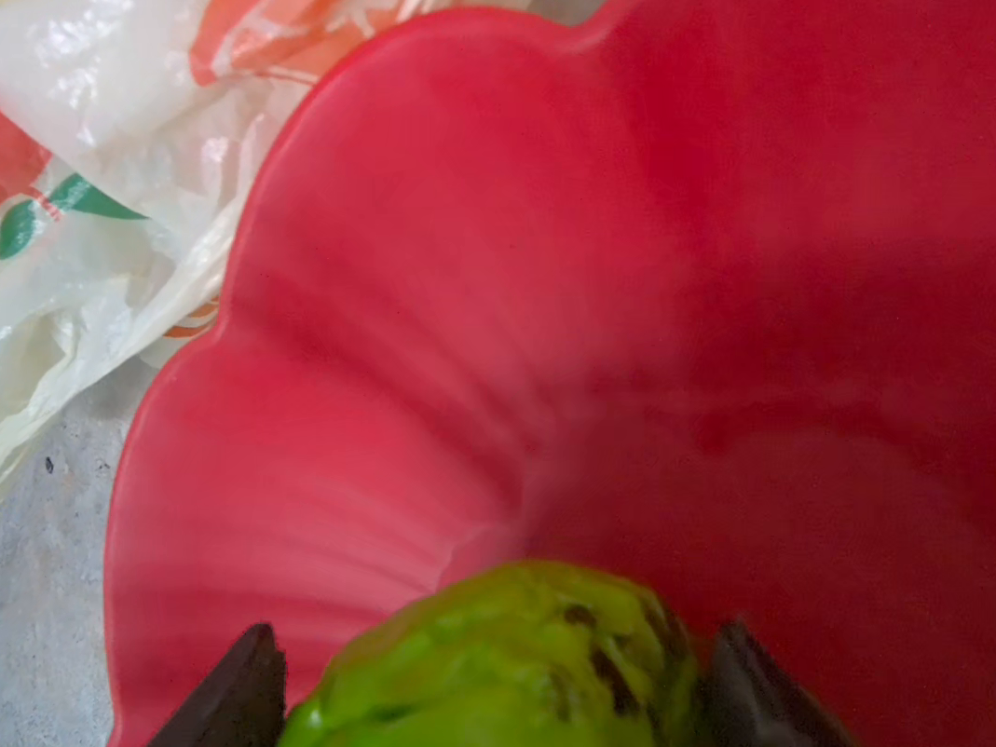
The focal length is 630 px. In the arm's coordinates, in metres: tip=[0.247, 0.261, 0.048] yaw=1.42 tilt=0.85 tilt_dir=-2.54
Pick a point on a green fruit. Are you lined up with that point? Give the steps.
Green fruit: at (503, 699)
Going straight down, the gripper lands at: (502, 647)
Offset right in the image ≈ 0.017 m
Offset up in the image ≈ 0.006 m (measured parallel to the ground, though from here the point appears below the landing spot)
Image right, in the arm's axes = (cos(yaw), sin(yaw)) = (cos(1.42), sin(1.42)) = (0.150, 0.989)
Image up, in the arm's axes = (-sin(yaw), cos(yaw)) = (-0.989, 0.150)
Move = offset right × image right + offset up × image up = 0.017 × (0.150, 0.989) + 0.006 × (-0.989, 0.150) = (-0.003, 0.018) m
Target = tip + move = (0.247, 0.261) + (-0.003, 0.018) = (0.244, 0.279) m
Distance to move = √((-0.003)² + 0.018²) = 0.018 m
Lined up (within 0.02 m)? 0.018 < 0.02, so yes
